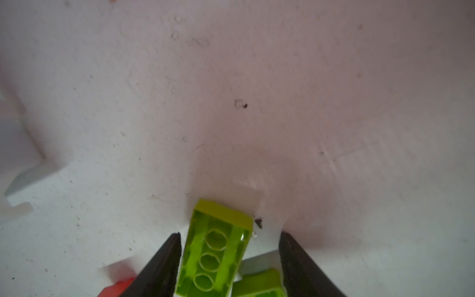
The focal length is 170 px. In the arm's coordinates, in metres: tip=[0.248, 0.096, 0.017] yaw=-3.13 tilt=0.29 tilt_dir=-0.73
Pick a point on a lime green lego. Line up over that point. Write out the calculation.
Lime green lego: at (220, 231)
Spot straight below the gripper: (226, 242)
Offset right in the picture ≈ -0.003 m
Offset up in the picture ≈ 0.009 m
Picture right, in the arm's axes = (cos(yaw), sin(yaw)) = (cos(-3.13), sin(-3.13)) = (-1.000, -0.012)
Picture up, in the arm's axes = (-sin(yaw), cos(yaw)) = (0.012, -1.000)
Move = offset right × picture right + offset up × picture up = -0.003 × (-1.000, -0.012) + 0.009 × (0.012, -1.000) = (0.003, -0.009) m
Goal = tip + move = (0.248, 0.096) + (0.003, -0.009) = (0.251, 0.087) m
Length of the move = √(0.003² + (-0.009)²) = 0.009 m
Already lined up (within 0.02 m)? 0.009 < 0.02, so yes
